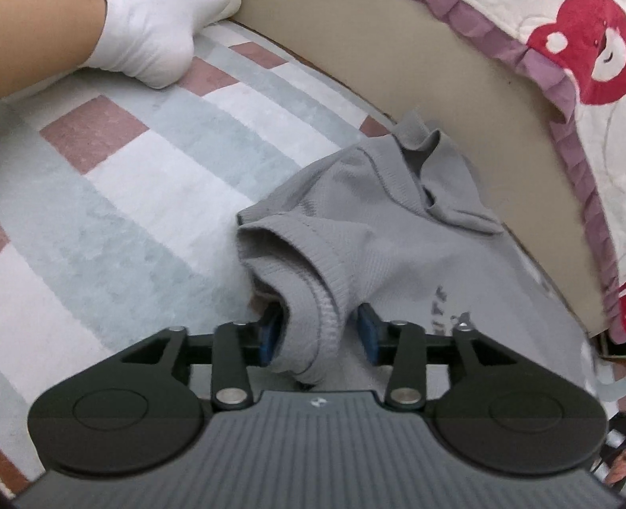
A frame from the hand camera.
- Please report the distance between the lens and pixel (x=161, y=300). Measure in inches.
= 5.4
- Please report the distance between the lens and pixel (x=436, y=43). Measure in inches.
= 12.3
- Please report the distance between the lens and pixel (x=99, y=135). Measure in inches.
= 6.1
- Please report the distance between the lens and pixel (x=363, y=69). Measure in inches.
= 14.8
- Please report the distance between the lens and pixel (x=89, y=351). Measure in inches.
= 4.2
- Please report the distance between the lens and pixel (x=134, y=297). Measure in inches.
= 5.2
